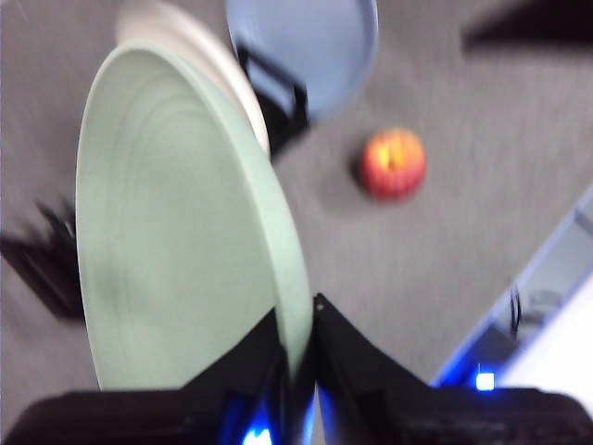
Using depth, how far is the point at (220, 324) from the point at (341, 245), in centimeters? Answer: ~30.6 cm
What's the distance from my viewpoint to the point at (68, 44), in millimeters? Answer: ~581 mm
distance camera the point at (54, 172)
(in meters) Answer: ~0.517 m
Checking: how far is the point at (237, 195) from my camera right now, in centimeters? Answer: ~14.6 cm
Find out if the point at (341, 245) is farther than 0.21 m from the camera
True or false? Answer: true
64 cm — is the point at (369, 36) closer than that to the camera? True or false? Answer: true
